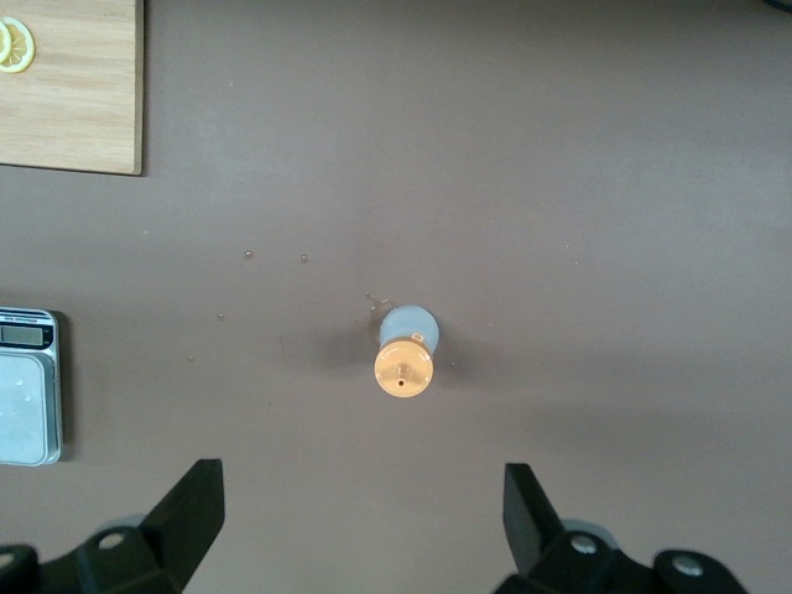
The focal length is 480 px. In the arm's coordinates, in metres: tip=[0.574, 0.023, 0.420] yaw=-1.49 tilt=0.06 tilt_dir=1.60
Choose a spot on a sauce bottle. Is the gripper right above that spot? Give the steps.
Sauce bottle: at (406, 354)
Spot straight below the gripper: (407, 314)
Gap right in the image ≈ 0.003 m
Gap up in the image ≈ -0.020 m
Image right, in the arm's axes = (cos(yaw), sin(yaw)) = (cos(-1.49), sin(-1.49)) = (0.081, -0.997)
Image up, in the arm's axes = (-sin(yaw), cos(yaw)) = (0.997, 0.081)
Move = gap right · image right + gap up · image up = 0.003 · (0.081, -0.997) + (-0.020) · (0.997, 0.081) = (-0.020, -0.005) m
New position = tip + move = (0.574, 0.023) + (-0.020, -0.005) = (0.554, 0.018) m
Length of the move = √((-0.020)² + (-0.005)²) = 0.021 m
Lined up (within 0.02 m)? 0.021 ≥ 0.02, so no
